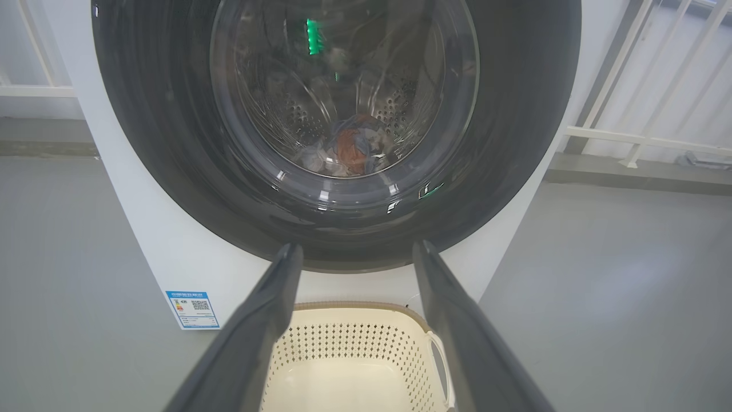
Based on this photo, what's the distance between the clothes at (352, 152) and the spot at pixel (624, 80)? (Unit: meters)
Roughly 1.458 meters.

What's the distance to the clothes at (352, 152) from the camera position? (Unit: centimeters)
Its depth is about 46.7 centimeters.

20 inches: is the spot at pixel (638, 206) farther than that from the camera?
yes

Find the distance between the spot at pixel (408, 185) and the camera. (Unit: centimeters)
It's about 39.5 centimeters away.

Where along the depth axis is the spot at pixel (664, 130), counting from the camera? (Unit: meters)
The spot at pixel (664, 130) sits about 1.290 meters away.

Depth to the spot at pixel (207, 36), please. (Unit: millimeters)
Its depth is about 272 millimeters.

